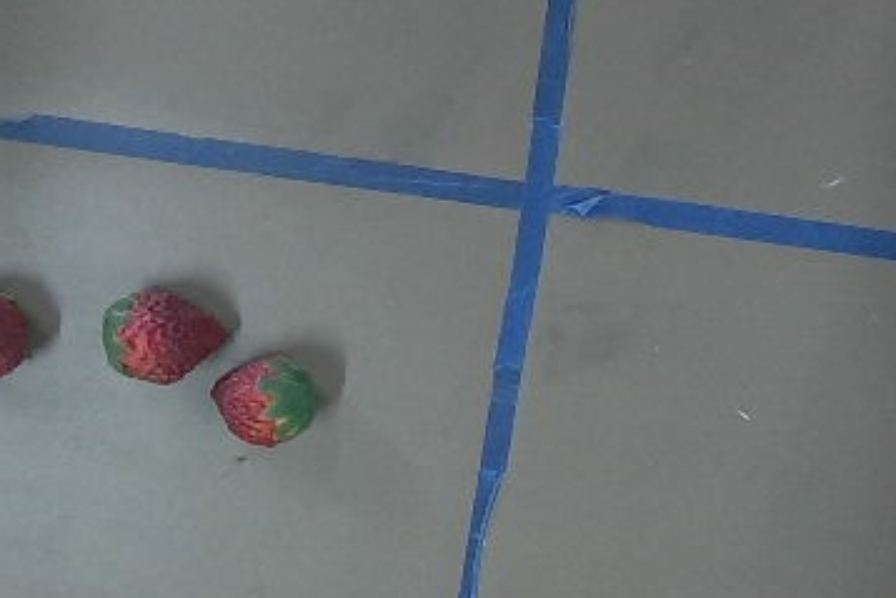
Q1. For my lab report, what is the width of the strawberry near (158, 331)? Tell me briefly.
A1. Probably around 3.4 centimetres.

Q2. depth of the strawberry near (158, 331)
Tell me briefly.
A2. 38.5 centimetres or so.

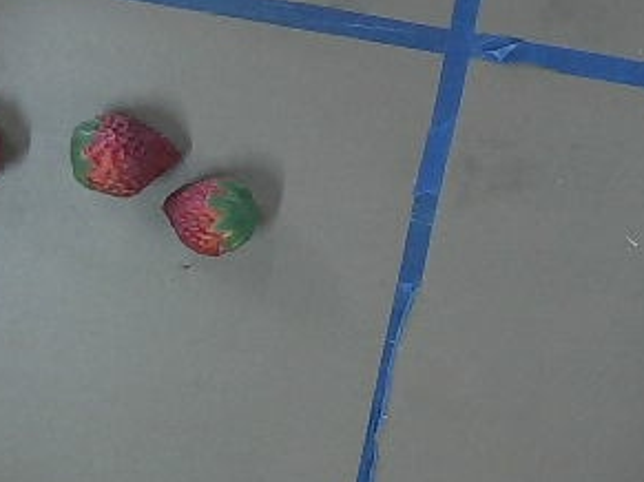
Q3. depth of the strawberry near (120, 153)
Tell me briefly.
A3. 38.1 centimetres or so.

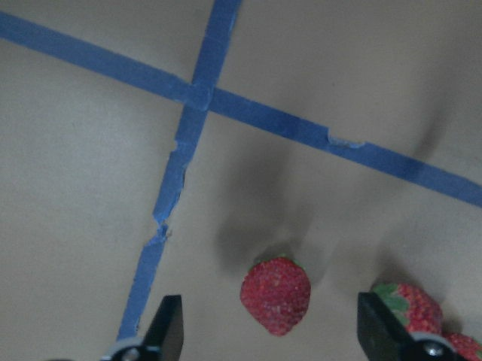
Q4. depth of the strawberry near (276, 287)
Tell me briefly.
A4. 14.7 centimetres or so.

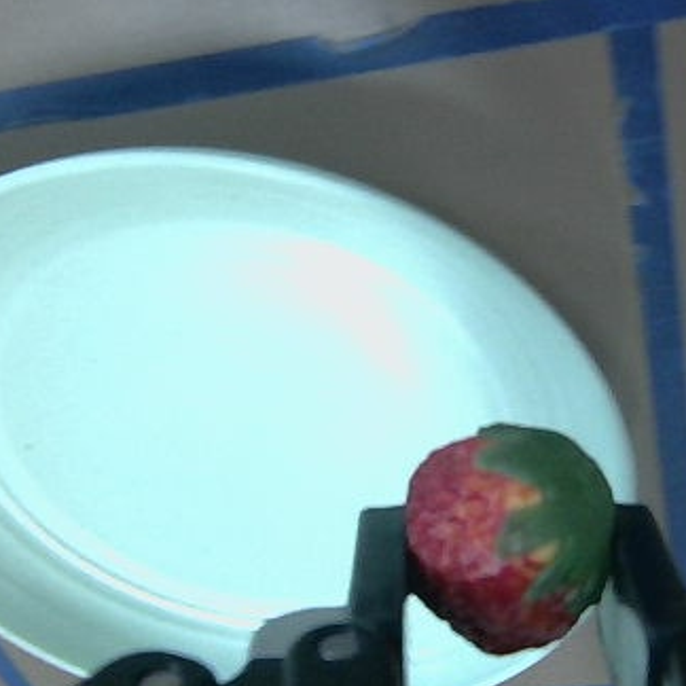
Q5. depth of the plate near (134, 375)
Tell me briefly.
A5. 25.1 centimetres or so.

